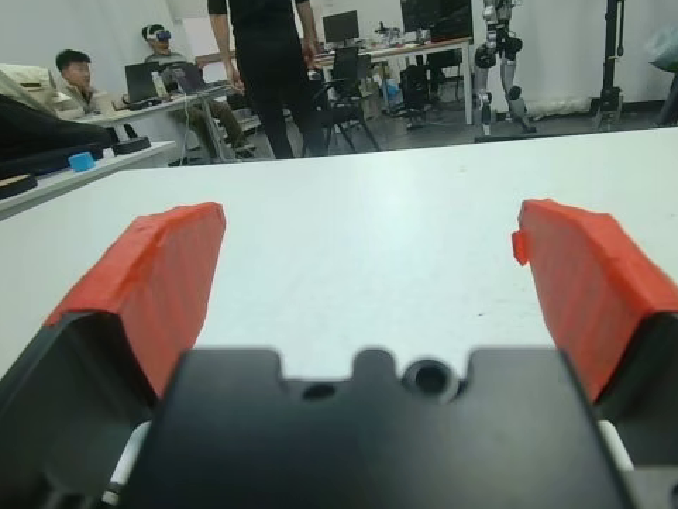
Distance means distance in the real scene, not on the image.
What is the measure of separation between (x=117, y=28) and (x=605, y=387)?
4.097 metres

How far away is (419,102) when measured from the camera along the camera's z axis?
3386 millimetres

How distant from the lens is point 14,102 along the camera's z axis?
1.178m

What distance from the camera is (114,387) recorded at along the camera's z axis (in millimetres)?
82

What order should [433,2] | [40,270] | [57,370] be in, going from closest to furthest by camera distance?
1. [57,370]
2. [40,270]
3. [433,2]

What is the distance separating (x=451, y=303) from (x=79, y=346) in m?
0.253

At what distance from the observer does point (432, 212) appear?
1.487 ft

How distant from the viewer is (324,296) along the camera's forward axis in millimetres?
340

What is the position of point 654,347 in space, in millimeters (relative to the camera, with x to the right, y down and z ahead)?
(56, 17, 71)

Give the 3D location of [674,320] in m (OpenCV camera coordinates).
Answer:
(0.057, 0.011, 0.067)

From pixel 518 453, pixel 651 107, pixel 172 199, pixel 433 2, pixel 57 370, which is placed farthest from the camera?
pixel 433 2

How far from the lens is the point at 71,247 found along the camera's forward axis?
23.56 inches

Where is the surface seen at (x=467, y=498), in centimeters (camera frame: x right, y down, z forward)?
(1.4, 2.6, 4.4)

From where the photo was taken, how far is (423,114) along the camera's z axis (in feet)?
11.218

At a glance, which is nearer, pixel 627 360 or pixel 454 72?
pixel 627 360

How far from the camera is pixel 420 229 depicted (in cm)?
41.8

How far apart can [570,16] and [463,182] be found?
2.684m

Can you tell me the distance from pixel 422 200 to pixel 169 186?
1.766 feet

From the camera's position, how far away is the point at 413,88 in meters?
3.343

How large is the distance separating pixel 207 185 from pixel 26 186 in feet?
1.964

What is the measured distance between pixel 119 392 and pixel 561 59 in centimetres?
315.5

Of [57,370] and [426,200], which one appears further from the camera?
[426,200]

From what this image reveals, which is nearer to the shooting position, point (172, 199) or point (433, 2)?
point (172, 199)
